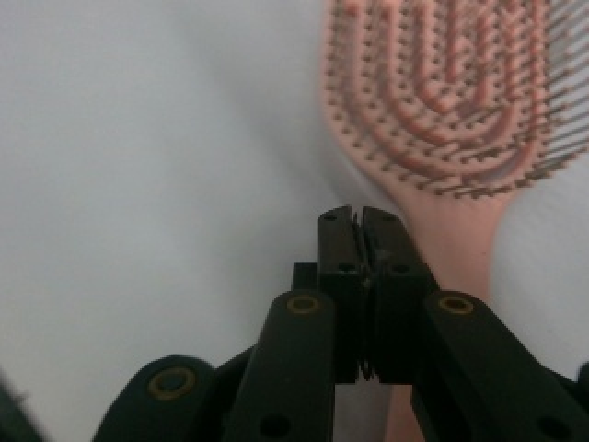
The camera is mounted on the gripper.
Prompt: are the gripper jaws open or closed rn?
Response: Closed, or very nearly

Prompt: How far does the camera sit from point x=78, y=131?
Response: 12.0 cm.

Prompt: What depth would a depth sensor at the camera report for point x=315, y=398?
Response: 4.8 cm.

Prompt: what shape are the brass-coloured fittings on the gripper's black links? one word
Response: Round

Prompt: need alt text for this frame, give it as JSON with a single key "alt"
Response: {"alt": "Black robot gripper over a pink hairbrush lying on a plain pale surface"}

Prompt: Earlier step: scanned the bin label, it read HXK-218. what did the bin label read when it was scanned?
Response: HXK-218

Prompt: Compute the depth of the brush handle at pixel x=464, y=249 in camera coordinates.
Response: 8.9 cm.

Prompt: i need the depth for point x=363, y=413
Response: 10.3 cm.

